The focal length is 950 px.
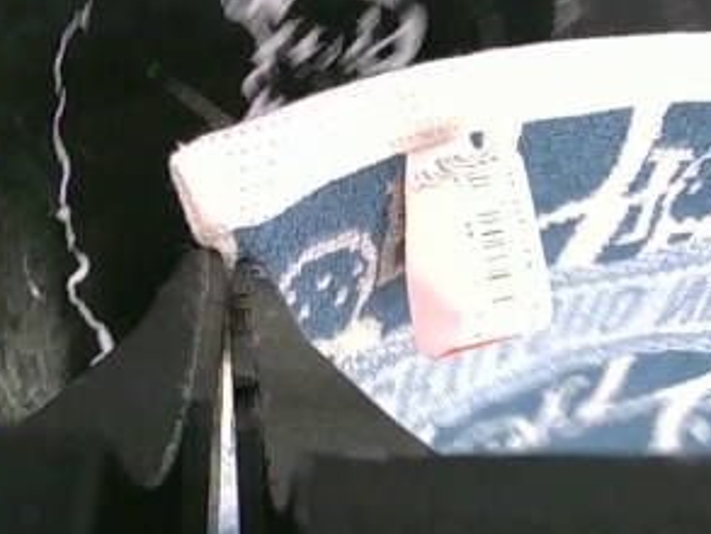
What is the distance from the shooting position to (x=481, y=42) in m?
0.289

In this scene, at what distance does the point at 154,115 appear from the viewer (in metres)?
0.259

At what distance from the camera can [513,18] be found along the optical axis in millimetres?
291

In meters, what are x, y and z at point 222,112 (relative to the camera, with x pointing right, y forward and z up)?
(-0.038, 0.265, 0.044)

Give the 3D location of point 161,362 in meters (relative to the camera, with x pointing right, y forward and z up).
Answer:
(-0.020, 0.097, -0.010)

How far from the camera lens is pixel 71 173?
253 mm

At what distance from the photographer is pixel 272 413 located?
8.6 cm

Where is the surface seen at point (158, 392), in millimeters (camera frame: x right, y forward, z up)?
(-19, 90, -12)

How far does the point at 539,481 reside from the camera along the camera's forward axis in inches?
1.42

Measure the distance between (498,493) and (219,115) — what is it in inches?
9.42

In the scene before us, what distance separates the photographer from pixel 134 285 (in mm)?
264

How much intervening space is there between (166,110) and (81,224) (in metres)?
0.040

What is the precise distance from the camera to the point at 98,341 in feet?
0.865

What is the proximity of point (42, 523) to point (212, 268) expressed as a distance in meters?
0.100

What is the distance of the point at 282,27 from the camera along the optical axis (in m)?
0.267
